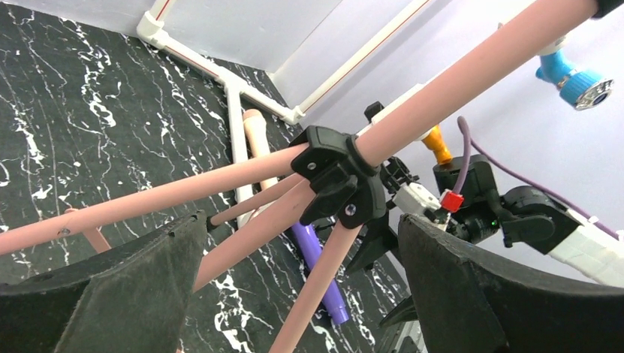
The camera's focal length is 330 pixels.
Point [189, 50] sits 63.1 centimetres from the camera.
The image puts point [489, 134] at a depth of 71.5 centimetres.
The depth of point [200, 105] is 60.6 centimetres.
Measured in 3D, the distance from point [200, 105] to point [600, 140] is 76.7 centimetres.
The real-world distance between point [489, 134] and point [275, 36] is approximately 56.5 centimetres.
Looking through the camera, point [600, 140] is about 62.7 centimetres away.
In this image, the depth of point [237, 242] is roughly 21.9 centimetres.
